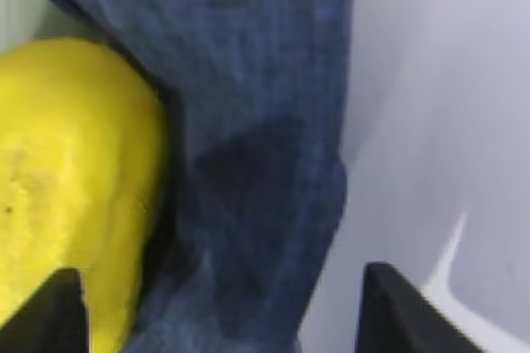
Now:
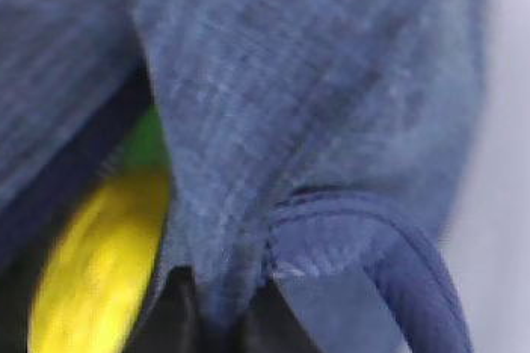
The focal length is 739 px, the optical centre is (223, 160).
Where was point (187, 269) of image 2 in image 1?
on the gripper
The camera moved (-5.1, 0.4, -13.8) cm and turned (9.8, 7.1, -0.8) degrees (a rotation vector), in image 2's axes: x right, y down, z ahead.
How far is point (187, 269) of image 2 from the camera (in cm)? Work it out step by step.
In image 1: it moves with the camera, so can't triangulate
Depth ≈ 11.4 cm
